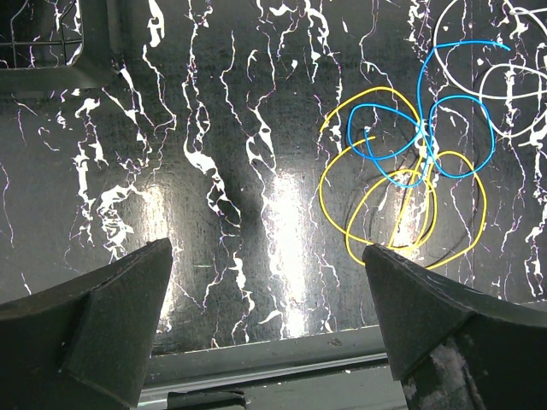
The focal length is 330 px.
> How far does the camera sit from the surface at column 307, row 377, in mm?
approx. 328 mm
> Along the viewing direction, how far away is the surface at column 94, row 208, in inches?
approx. 11.2 in
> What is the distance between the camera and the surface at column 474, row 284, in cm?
approx. 34.8 cm
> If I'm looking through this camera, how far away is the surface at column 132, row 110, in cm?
approx. 28.3 cm
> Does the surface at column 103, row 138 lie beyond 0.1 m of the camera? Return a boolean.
true
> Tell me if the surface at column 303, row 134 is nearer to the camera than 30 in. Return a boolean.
true
